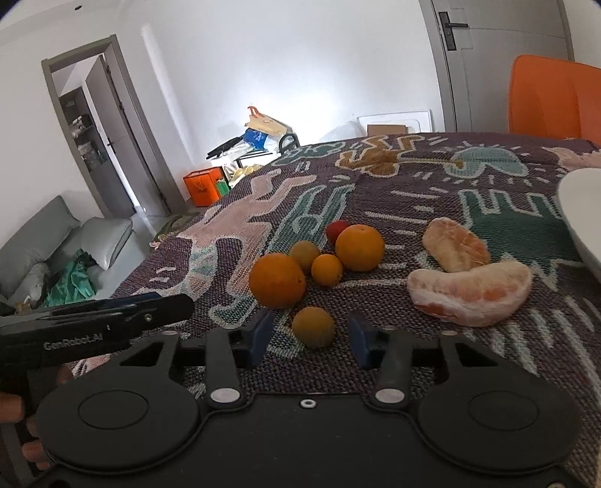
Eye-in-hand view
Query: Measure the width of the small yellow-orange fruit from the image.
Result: about 2.7 cm
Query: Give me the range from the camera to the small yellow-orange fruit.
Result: about 16.4 cm
